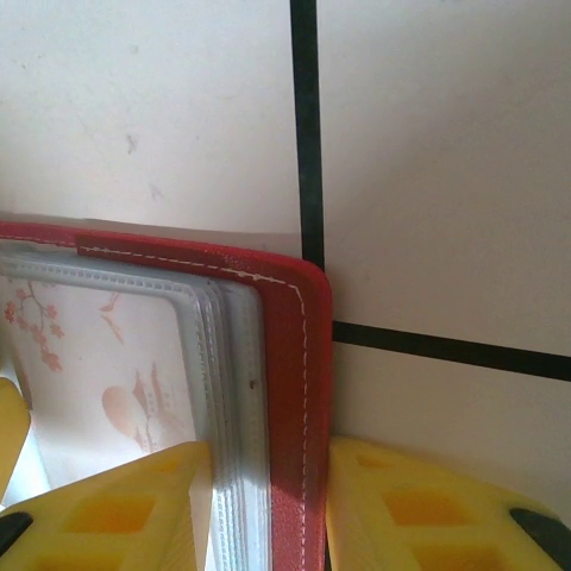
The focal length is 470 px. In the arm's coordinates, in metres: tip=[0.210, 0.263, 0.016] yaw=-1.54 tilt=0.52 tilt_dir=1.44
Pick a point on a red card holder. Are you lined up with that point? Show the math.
Red card holder: pixel (295, 292)
Spot straight below the gripper: (266, 464)
Error right in the picture ≈ 0.006 m
Error up in the picture ≈ 0.038 m
Picture right, in the arm's axes = (cos(yaw), sin(yaw)) = (cos(-1.54), sin(-1.54)) = (0.031, -1.000)
Picture up, in the arm's axes = (-sin(yaw), cos(yaw)) = (1.000, 0.031)
Move = error right × picture right + error up × picture up = 0.006 × (0.031, -1.000) + 0.038 × (1.000, 0.031) = (0.038, -0.005) m
New position = tip + move = (0.210, 0.263) + (0.038, -0.005) = (0.248, 0.258) m
Distance to move = √(0.038² + (-0.005)²) = 0.038 m
Lined up (within 0.02 m)? 0.038 ≥ 0.02, so no
